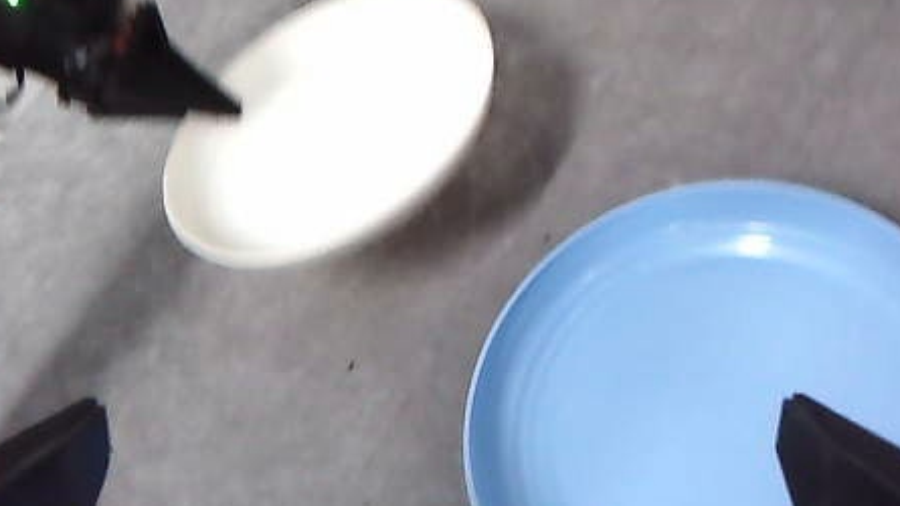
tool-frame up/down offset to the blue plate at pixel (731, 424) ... 13.5cm down
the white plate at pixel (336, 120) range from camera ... 53.1cm
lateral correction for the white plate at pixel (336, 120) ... Left
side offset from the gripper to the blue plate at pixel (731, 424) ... 11.1cm to the right
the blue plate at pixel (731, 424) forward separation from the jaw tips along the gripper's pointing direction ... 19.7cm
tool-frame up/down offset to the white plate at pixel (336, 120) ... 7.3cm down
